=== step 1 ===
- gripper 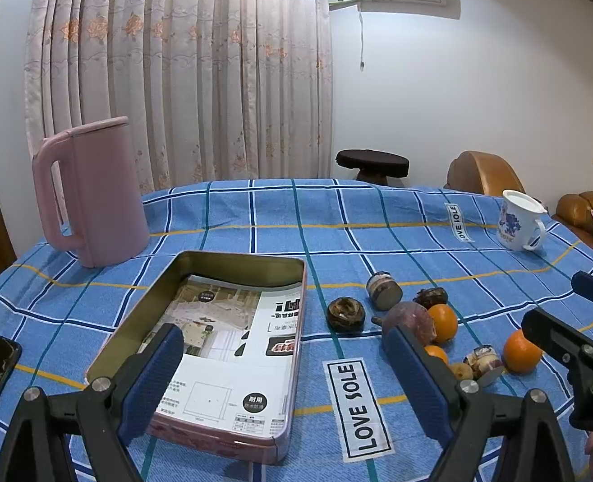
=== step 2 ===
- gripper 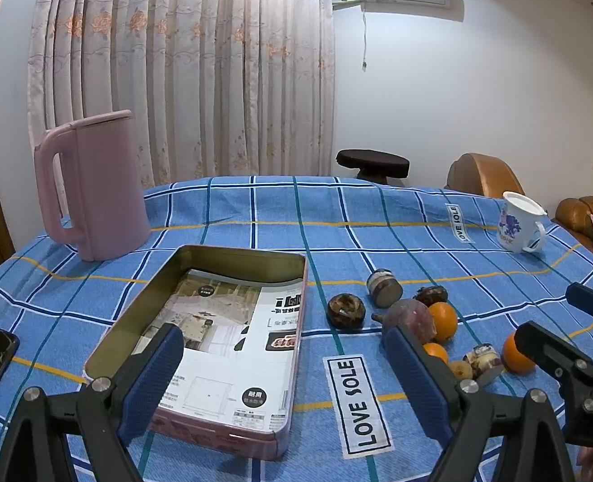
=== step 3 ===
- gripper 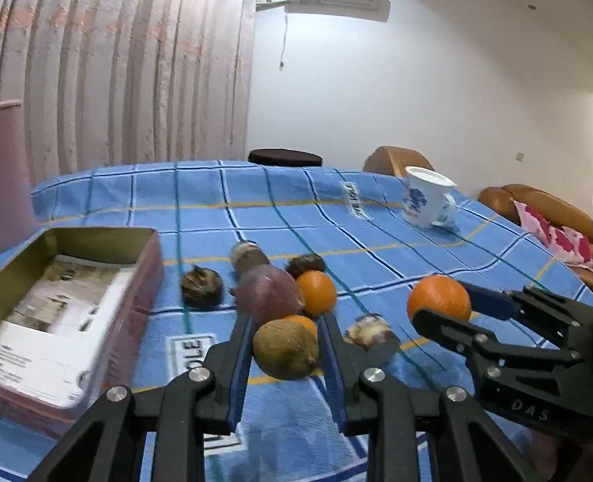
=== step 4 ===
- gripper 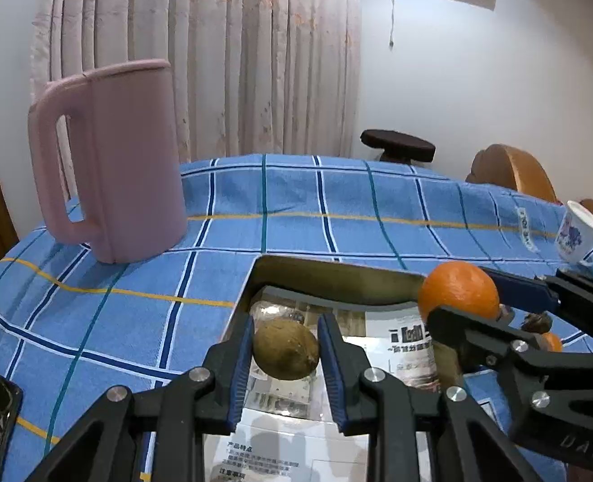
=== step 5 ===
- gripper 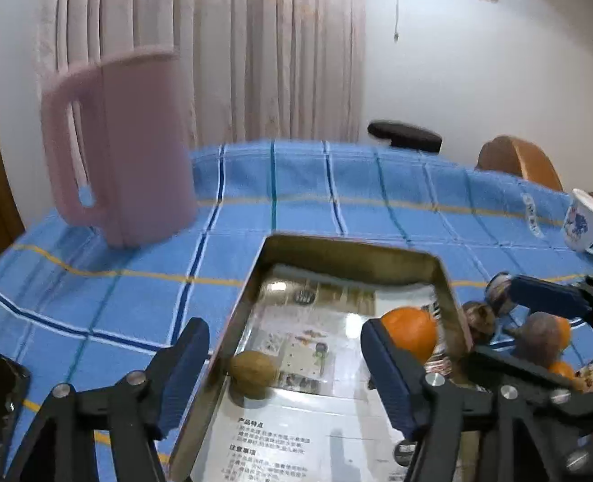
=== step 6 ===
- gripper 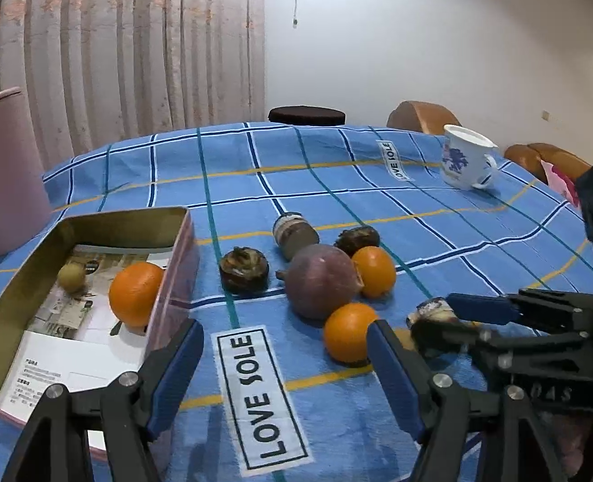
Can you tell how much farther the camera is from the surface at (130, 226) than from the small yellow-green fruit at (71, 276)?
52 mm
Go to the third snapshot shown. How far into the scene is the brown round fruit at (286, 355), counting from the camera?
104 mm
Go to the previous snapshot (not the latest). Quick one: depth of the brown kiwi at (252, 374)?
145 mm
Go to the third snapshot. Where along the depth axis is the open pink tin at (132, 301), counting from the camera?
164 mm
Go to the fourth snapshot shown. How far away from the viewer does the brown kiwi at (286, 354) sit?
103 mm
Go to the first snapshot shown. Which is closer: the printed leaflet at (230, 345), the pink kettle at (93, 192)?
The printed leaflet
